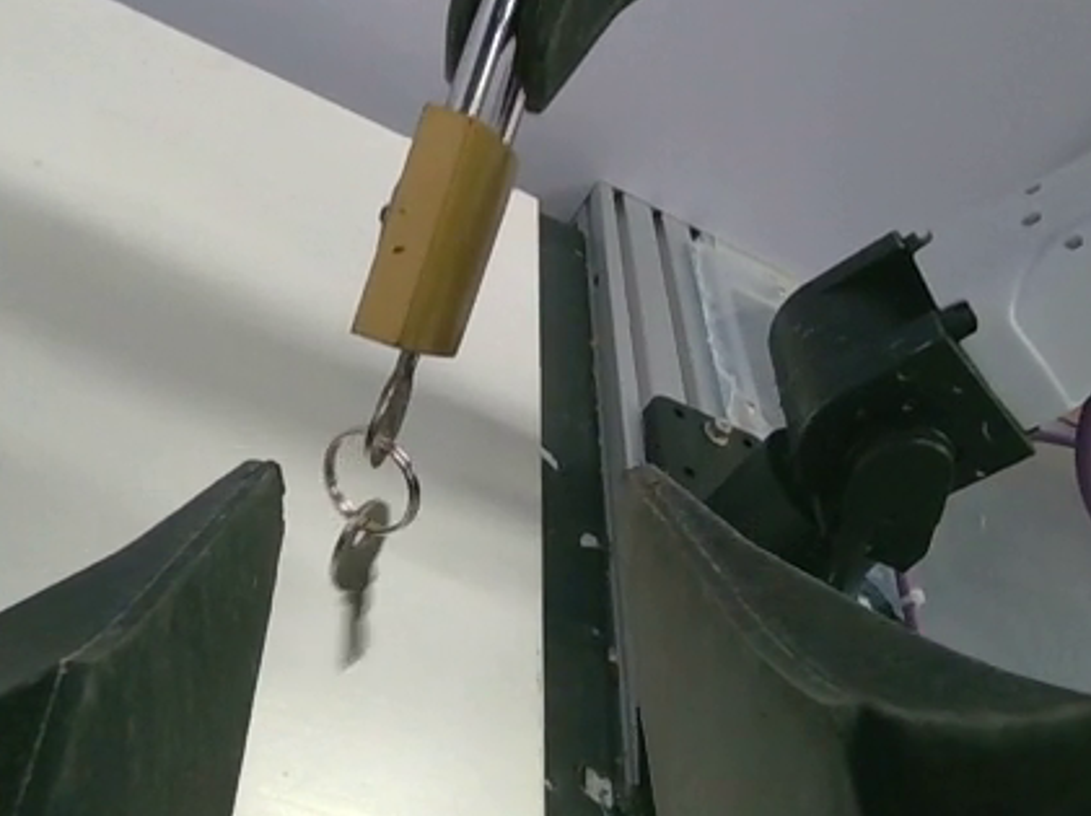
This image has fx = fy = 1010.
> Depth of the key at (356, 571) from the viewer?
approximately 34 centimetres
> What size is the brass padlock along its longest edge?
approximately 3 centimetres
